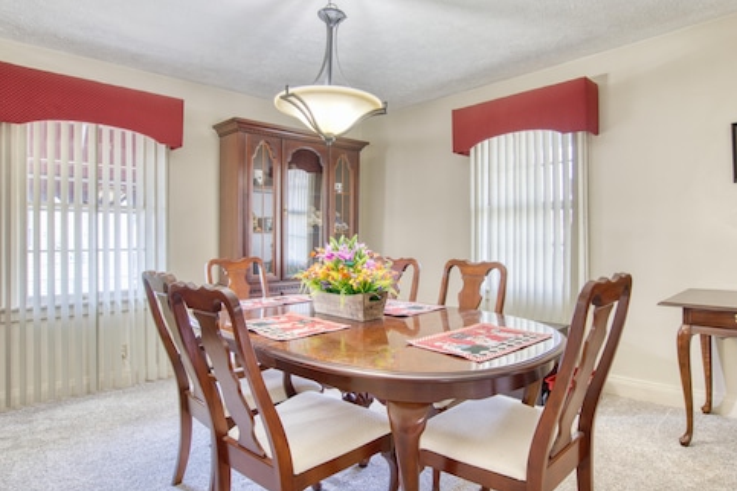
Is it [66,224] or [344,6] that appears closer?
[344,6]

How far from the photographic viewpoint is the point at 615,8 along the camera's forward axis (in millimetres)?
2427

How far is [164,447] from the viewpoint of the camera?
248cm

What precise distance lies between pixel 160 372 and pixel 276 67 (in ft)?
8.27

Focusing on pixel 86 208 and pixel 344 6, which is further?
pixel 86 208

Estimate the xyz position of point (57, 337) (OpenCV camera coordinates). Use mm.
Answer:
(-2107, 630, 3323)

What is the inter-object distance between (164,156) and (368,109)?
2155 millimetres

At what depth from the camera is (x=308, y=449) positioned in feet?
4.72

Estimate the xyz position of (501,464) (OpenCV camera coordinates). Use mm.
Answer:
(398, 649, 1310)

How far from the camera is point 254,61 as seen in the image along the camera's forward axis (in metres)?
3.37

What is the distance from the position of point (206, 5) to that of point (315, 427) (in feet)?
7.59

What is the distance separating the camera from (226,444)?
1.57m

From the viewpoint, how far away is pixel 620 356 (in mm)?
2988

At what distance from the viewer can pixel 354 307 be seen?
2025 millimetres

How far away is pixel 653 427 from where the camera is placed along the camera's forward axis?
243 centimetres

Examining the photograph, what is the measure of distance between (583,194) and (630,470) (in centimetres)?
182

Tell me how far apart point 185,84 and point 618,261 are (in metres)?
3.62

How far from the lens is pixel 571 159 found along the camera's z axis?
10.4ft

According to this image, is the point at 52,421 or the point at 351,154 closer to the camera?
the point at 52,421

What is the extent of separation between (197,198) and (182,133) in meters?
0.54

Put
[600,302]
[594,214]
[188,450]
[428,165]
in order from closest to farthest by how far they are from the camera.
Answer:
[600,302]
[188,450]
[594,214]
[428,165]

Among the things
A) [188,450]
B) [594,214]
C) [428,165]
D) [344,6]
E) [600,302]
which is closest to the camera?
[600,302]

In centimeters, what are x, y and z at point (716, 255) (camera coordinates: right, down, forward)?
(213, 6, 255)
